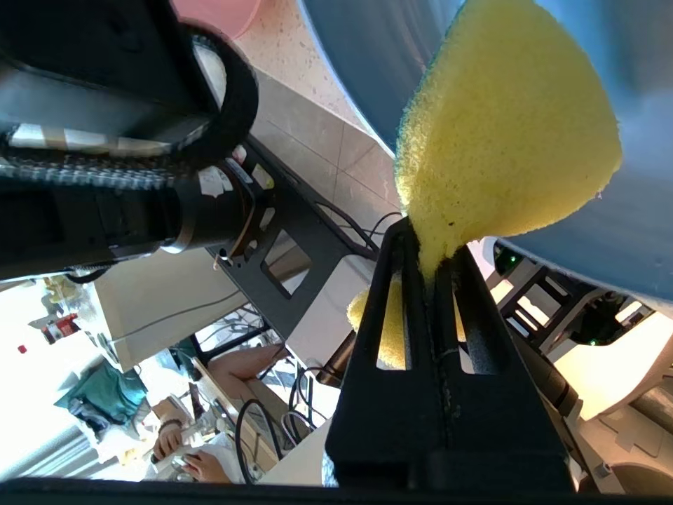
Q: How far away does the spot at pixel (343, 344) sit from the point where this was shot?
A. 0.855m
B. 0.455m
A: B.
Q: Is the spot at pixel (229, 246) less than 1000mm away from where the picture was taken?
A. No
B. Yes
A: B.
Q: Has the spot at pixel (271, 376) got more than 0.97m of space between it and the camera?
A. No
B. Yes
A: B.
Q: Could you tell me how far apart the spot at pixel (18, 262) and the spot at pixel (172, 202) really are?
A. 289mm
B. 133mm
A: B.
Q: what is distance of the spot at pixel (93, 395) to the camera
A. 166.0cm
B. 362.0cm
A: B.
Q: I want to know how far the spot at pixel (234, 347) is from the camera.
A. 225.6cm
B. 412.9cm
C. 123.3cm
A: A.
